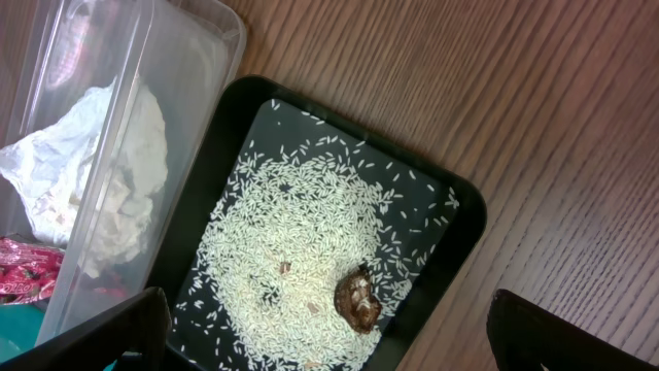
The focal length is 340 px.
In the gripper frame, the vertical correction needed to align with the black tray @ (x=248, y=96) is 2.9 centimetres up.
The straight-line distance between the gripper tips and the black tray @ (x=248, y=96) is 18.5 centimetres.
